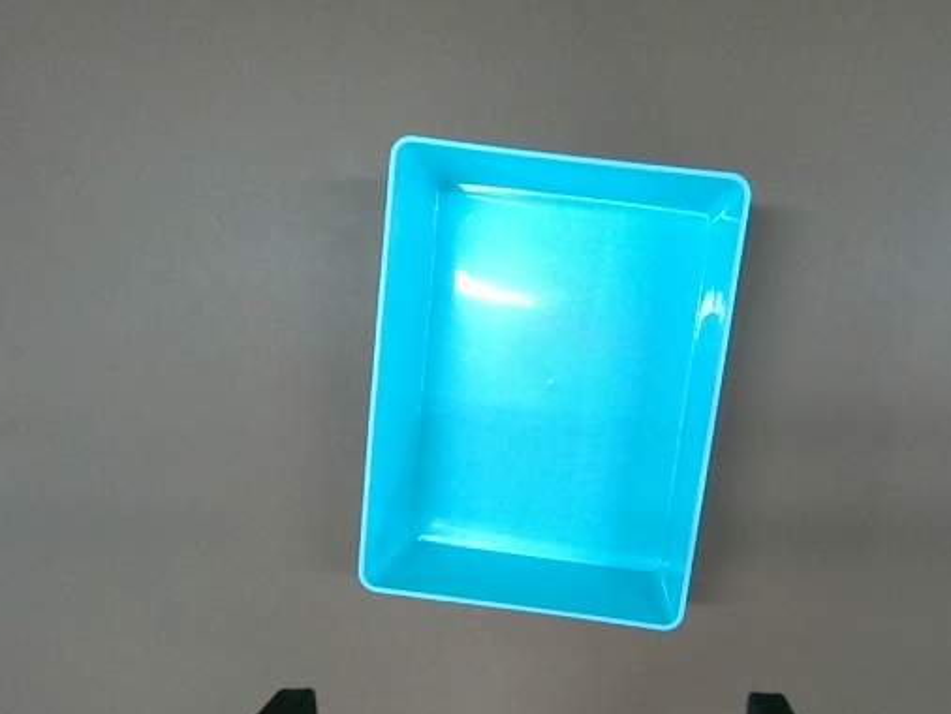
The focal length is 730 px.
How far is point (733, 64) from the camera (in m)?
0.558
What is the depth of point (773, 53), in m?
0.555
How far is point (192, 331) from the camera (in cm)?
60.9
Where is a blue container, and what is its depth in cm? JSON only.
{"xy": [557, 290], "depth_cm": 59.3}
